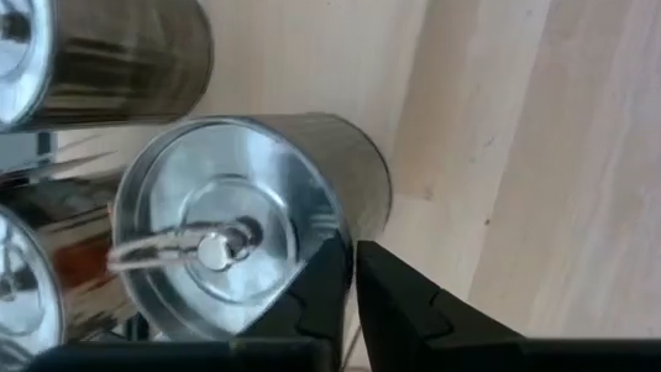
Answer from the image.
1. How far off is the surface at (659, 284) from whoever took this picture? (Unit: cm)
About 29.8 cm.
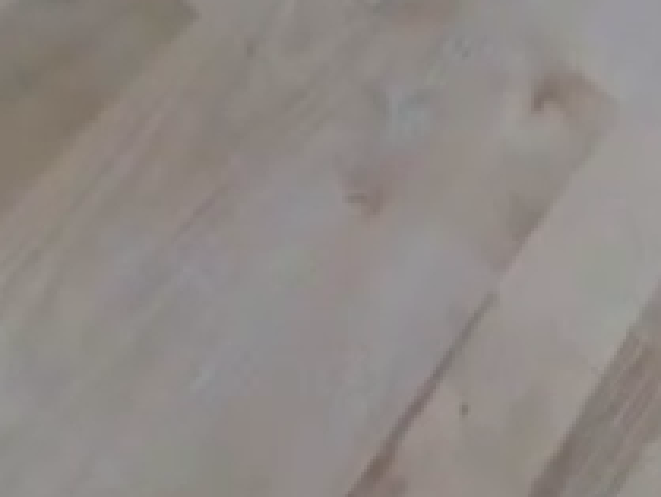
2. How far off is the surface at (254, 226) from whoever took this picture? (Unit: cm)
About 34.2 cm.
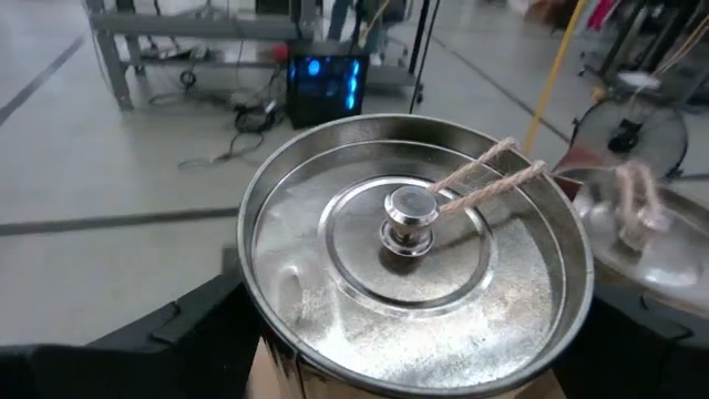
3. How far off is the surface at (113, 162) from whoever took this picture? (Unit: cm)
About 186.9 cm.
